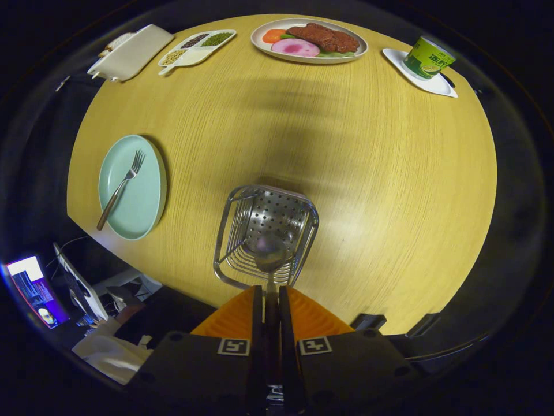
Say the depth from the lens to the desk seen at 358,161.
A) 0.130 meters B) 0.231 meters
B

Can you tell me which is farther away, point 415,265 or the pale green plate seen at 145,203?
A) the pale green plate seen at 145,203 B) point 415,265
A

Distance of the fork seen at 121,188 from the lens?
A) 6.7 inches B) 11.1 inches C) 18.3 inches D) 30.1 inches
B

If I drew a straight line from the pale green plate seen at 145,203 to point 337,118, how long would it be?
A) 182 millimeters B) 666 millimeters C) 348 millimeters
C

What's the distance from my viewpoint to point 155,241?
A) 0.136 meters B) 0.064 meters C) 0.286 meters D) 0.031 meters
C

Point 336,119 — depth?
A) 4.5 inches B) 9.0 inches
B

